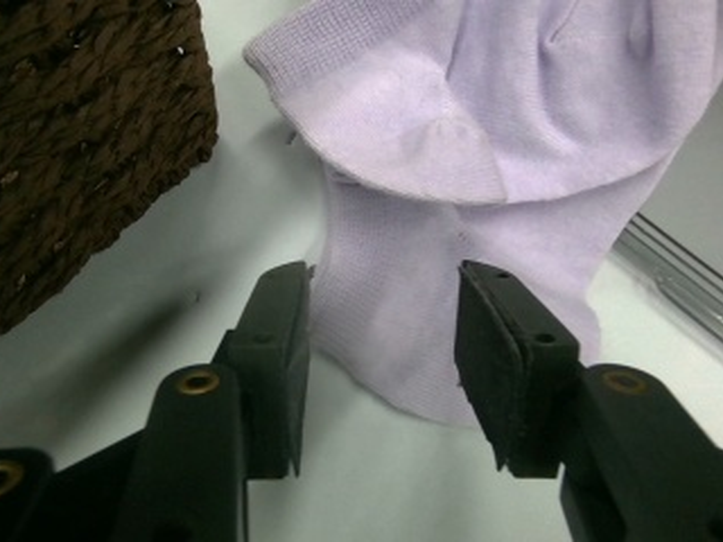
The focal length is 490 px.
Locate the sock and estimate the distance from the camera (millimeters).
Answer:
(489, 136), 119 millimeters

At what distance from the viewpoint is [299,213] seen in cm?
13.5

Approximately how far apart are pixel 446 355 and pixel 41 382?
0.098m

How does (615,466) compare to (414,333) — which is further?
(414,333)

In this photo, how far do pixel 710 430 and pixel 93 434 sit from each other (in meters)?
0.158

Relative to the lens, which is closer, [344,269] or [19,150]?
[19,150]

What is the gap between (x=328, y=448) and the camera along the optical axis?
117mm

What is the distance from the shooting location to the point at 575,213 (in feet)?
0.404

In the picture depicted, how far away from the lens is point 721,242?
154 millimetres

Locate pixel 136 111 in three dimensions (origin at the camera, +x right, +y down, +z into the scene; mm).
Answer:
(-47, -33, 100)

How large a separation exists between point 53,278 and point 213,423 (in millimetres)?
71

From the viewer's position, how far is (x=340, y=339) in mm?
125

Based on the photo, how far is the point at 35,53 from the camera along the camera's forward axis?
2.80 inches

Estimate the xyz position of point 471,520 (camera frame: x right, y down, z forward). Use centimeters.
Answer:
(2.6, 6.0, 11.8)

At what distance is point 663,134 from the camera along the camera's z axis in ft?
0.383

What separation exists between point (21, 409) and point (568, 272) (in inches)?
5.28

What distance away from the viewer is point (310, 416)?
11.9 cm

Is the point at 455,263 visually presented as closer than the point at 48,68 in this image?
No
